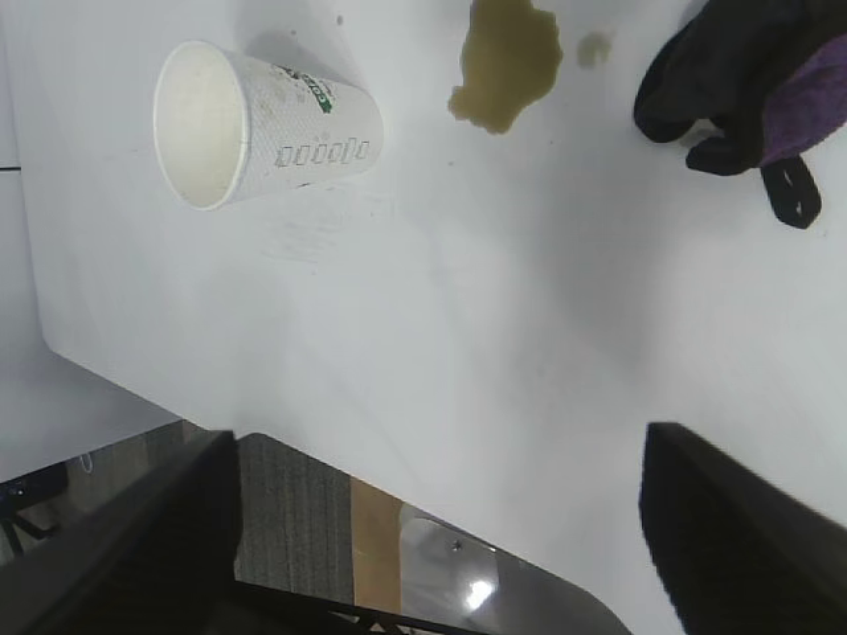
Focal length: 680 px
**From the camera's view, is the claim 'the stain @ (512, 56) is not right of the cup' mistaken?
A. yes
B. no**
A. yes

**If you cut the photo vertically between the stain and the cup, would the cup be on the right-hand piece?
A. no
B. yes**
A. no

